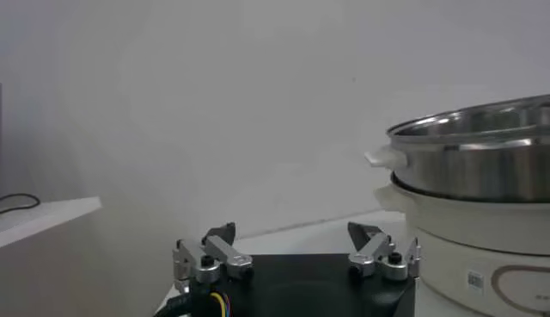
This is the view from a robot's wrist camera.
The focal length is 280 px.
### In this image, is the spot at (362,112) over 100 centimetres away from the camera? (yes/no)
no

